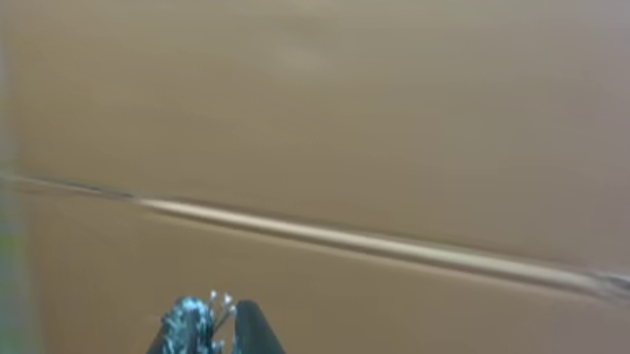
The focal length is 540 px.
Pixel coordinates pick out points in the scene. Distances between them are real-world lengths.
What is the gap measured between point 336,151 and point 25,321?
1.554 feet

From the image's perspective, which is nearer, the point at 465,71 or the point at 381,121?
the point at 465,71

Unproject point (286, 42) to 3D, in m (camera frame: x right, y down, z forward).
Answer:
(-0.022, -0.104, 0.408)

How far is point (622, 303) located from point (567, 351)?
0.185 ft

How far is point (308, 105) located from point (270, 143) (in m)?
0.048

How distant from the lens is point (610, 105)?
1.220 feet

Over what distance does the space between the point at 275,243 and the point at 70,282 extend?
0.875ft

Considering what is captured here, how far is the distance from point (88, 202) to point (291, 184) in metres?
0.226

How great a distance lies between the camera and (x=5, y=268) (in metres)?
0.610

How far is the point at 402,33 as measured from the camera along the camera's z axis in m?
0.385

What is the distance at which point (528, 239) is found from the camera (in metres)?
0.422

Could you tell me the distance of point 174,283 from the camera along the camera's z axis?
0.537 meters

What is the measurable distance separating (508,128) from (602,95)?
2.29 inches

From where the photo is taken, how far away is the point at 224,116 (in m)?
0.448

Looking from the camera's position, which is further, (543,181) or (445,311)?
(445,311)

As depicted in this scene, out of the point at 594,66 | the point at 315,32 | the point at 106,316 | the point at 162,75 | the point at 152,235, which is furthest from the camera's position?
the point at 106,316

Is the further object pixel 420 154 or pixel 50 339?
pixel 50 339

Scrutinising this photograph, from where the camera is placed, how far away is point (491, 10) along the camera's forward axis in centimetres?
36.5

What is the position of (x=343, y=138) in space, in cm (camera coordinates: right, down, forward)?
(2.0, -3.1, 42.8)

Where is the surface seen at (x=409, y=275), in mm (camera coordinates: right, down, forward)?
(73, 78, 460)

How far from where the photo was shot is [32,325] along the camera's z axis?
2.083ft

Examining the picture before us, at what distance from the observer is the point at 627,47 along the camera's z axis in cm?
35.6

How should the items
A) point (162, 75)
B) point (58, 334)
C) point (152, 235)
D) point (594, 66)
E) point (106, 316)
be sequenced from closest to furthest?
1. point (594, 66)
2. point (162, 75)
3. point (152, 235)
4. point (106, 316)
5. point (58, 334)
